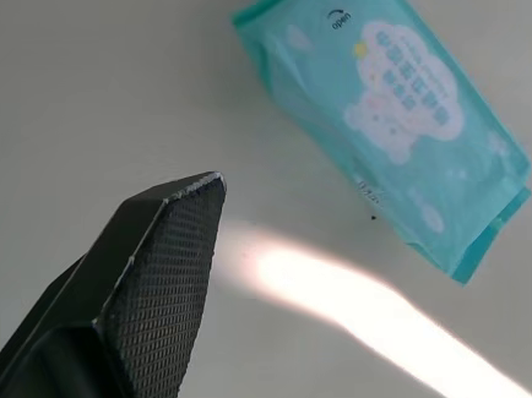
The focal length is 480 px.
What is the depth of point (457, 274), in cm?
17.4
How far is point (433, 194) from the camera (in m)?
0.156
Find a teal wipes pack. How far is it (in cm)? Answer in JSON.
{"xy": [343, 54], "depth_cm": 14.3}
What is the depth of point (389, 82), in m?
0.149
